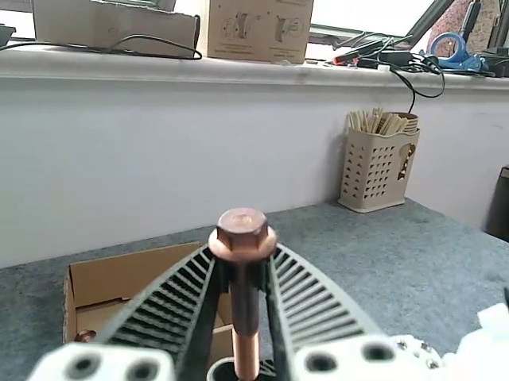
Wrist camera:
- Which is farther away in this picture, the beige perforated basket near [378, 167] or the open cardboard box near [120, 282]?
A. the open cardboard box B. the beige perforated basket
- B
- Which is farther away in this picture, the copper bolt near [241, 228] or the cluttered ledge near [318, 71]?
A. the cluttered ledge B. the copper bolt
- A
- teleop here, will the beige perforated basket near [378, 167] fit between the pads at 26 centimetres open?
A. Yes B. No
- A
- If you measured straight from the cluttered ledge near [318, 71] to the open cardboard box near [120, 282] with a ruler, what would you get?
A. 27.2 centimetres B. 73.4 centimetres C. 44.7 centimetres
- C
